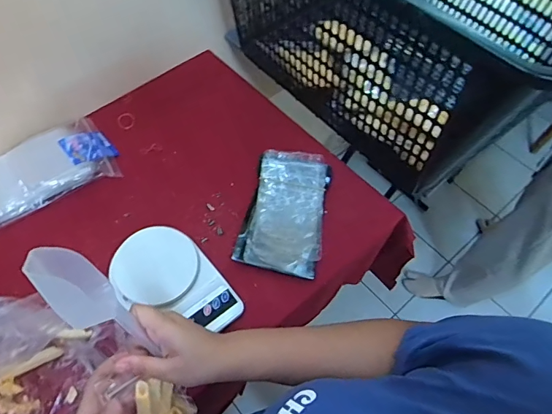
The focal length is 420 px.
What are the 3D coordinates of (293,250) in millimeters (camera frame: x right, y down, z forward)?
(23, 63, 607)

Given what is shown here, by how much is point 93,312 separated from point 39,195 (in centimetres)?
35.1

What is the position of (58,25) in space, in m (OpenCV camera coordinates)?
(-0.413, -0.344, 0.779)

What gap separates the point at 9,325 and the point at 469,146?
0.569 meters

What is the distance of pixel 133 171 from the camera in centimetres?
67.2

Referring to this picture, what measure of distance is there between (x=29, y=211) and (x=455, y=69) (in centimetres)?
59.0

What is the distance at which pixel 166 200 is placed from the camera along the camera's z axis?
65.1 cm

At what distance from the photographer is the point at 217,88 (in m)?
0.776

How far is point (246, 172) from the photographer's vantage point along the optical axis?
0.675m

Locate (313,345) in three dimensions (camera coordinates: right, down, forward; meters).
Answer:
(0.038, 0.143, 0.438)

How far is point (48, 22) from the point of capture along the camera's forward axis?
0.768 m

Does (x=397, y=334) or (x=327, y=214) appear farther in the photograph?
(x=327, y=214)

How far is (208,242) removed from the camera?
0.618 meters

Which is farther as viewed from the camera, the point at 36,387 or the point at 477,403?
the point at 36,387

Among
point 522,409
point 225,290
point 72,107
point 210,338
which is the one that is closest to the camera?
point 522,409

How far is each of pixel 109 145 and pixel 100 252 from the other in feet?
0.635

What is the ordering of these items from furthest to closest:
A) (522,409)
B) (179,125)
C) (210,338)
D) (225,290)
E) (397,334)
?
(179,125) > (225,290) > (397,334) > (210,338) > (522,409)

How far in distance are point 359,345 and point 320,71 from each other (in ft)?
1.224

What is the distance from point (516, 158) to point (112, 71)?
65.64 inches

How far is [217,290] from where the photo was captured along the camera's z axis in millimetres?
567

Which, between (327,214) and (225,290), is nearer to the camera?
(225,290)

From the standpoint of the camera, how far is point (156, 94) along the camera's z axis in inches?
30.33

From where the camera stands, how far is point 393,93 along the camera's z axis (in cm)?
52.6
